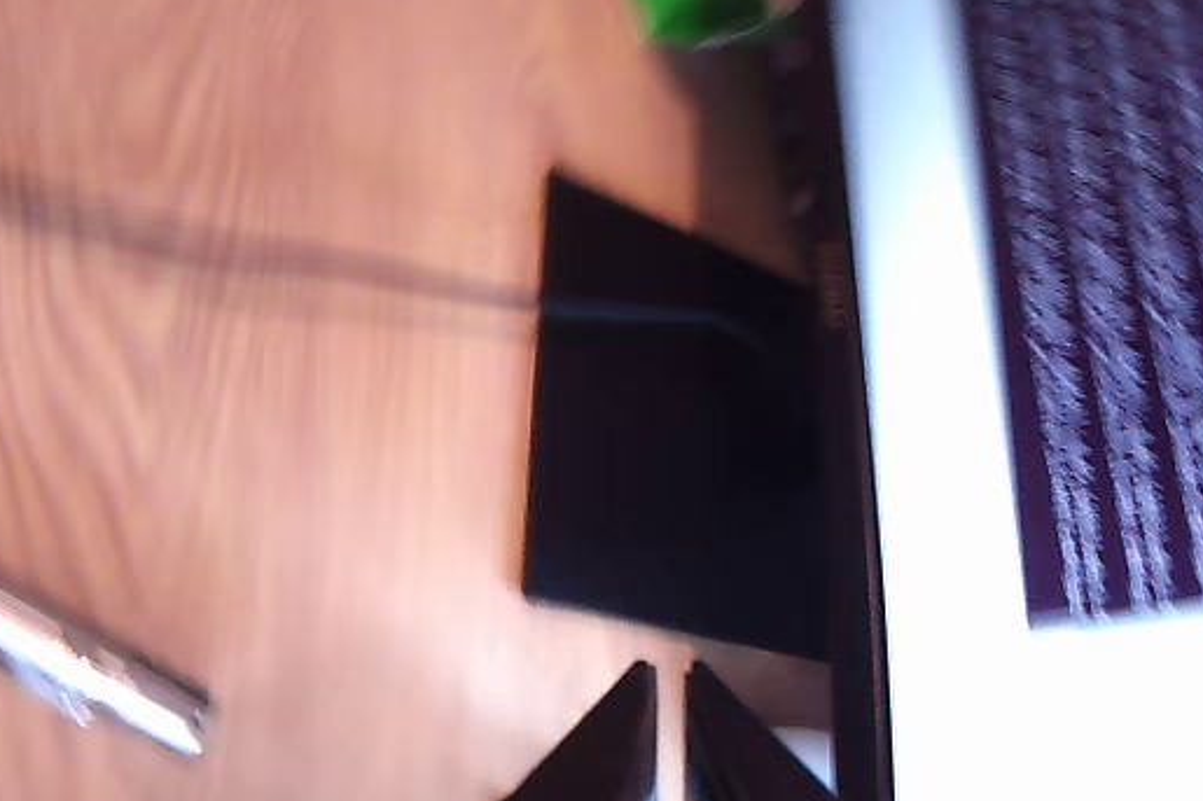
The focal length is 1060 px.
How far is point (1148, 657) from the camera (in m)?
0.252
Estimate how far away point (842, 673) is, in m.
0.308
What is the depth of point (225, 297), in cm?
33.0
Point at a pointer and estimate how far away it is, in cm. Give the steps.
Location: (43, 652)
Edge pixels: (23, 685), (60, 615)
Size in pixels = sqrt((60 - 23)^2 + (685 - 615)^2) = 79 px
Actual size: about 1.9 cm
Distance from the camera = focal length * actual size / size in pixels = 1060 * 1.9 / 79 = 25.5 cm
